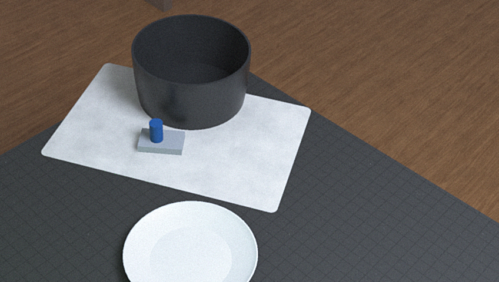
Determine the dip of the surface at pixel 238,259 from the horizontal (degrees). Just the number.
22
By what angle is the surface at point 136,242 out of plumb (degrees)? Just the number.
64
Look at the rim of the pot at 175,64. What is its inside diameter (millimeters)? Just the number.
219
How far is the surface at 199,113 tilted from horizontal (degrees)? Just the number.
85
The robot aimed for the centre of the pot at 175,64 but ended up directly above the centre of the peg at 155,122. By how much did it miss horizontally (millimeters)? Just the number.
159
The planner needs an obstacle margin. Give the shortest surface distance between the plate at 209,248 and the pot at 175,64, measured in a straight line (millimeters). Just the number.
194
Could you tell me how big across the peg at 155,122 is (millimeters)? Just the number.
25
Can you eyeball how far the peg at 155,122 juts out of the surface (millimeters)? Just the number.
40
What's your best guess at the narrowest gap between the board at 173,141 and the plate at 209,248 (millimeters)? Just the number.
131
